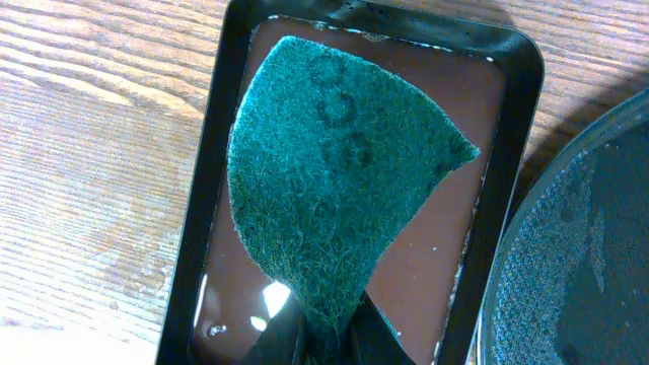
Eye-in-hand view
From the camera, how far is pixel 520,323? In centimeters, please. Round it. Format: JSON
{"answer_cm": 23}
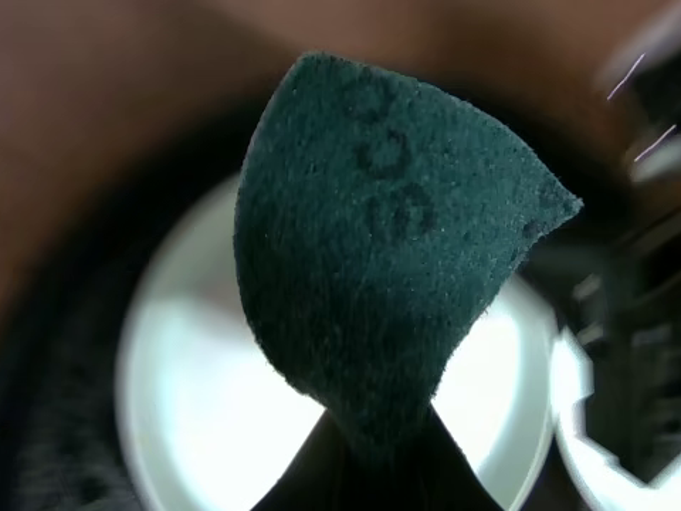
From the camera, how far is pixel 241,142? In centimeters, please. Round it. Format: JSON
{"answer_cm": 22}
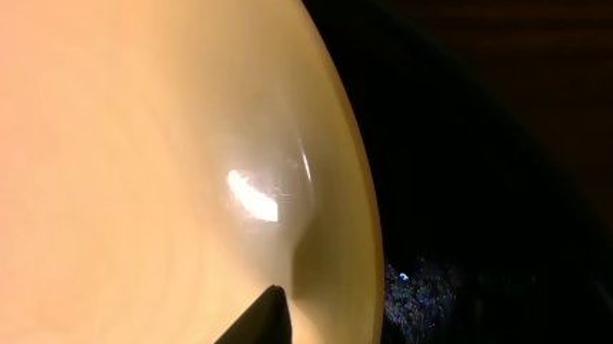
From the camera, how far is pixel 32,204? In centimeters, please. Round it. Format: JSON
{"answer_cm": 12}
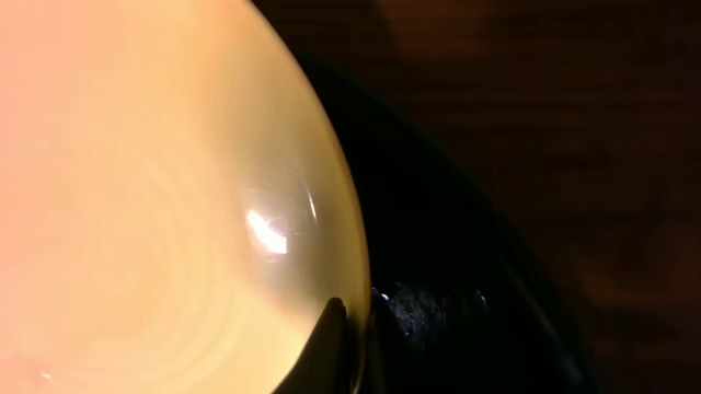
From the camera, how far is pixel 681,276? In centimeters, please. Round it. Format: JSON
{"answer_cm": 10}
